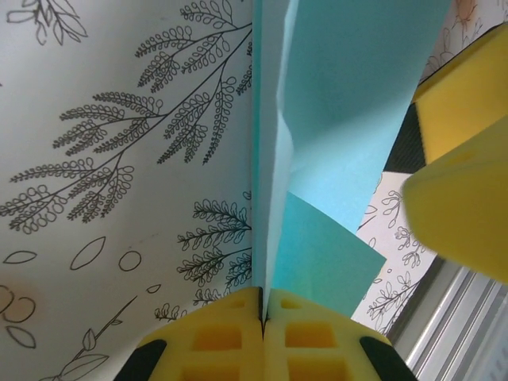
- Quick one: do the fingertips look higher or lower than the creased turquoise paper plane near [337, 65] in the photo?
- Lower.
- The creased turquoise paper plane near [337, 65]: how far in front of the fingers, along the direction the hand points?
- Roughly 3.7 centimeters.
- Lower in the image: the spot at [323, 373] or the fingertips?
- The spot at [323, 373].
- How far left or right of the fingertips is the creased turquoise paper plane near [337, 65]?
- Right by 2.4 centimeters.
